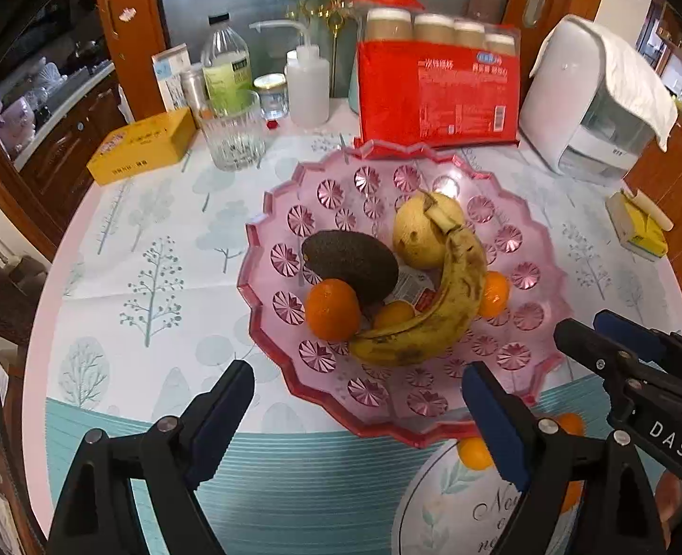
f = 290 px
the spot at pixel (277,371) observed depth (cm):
23.3
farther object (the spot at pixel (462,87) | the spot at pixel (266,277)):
spot at pixel (462,87)
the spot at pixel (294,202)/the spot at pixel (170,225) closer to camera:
spot at pixel (294,202)
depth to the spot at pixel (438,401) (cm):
18.0
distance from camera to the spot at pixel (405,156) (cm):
28.1
